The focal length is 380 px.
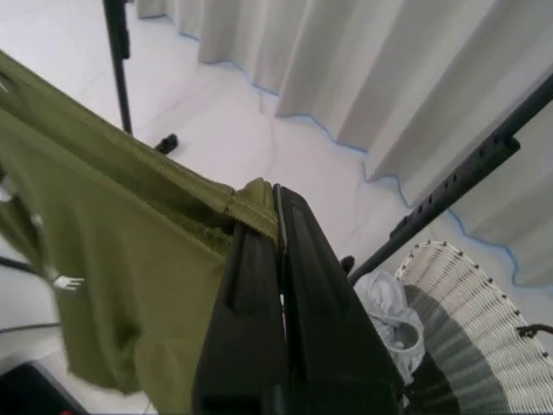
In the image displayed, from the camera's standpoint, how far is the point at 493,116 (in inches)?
42.11

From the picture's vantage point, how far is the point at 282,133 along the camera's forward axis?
1472 millimetres

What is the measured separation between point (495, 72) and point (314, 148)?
0.62 metres

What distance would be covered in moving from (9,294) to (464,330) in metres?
1.10

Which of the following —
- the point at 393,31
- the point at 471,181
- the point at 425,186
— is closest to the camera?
the point at 471,181

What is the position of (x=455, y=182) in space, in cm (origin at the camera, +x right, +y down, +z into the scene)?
(26.5, -3.8, 59.7)

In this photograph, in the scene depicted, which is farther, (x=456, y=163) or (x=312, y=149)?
(x=312, y=149)

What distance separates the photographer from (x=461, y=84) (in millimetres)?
1090

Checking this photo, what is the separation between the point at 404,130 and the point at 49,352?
1126mm

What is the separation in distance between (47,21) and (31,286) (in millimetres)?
1172

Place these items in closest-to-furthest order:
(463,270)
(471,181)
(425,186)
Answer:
(471,181) < (463,270) < (425,186)

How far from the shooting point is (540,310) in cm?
133.2

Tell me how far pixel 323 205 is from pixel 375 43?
530 millimetres

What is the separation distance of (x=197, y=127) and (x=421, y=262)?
919 mm

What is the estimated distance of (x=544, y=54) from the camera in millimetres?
941

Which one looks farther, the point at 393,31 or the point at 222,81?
the point at 222,81

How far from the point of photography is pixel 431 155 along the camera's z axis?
1.27m

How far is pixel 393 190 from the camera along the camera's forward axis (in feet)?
4.76

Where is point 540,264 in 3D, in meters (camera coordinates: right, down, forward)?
(0.836, 0.181, 1.289)

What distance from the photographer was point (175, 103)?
1423 mm

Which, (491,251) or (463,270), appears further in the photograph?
(491,251)

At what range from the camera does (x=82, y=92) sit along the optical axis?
134.6cm

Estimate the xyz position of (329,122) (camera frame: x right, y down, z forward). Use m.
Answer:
(0.198, -0.328, 1.486)
